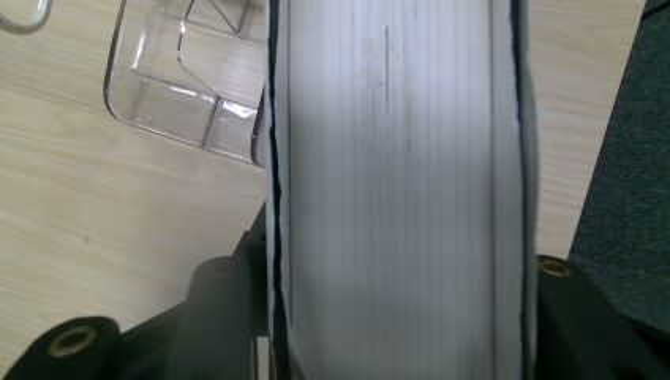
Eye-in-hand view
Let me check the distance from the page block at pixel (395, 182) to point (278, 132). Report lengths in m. 0.024
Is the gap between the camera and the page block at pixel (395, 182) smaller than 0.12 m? yes
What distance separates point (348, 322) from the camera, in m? 0.066
